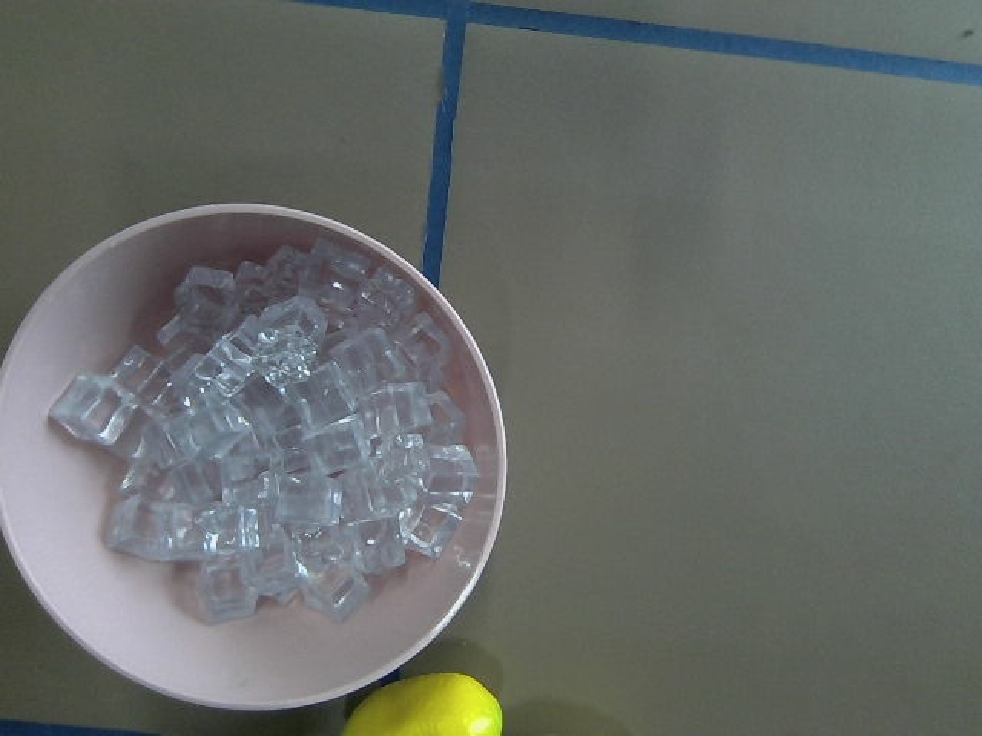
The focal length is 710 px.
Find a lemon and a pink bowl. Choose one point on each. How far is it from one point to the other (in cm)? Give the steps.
Lemon: at (445, 704), depth ≈ 35.1 cm
Pink bowl: at (125, 606), depth ≈ 31.0 cm
Gap in the image plane ≈ 15.1 cm
Depth gap = 35.1 - 31.0 = 4.1 cm
Distance = sqrt(gap in the image plane^2 + depth gap^2) = sqrt(15.1^2 + 4.1^2) = 15.6 cm
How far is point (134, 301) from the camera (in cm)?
31.1
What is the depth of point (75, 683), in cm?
38.0
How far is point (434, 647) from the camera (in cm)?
38.5
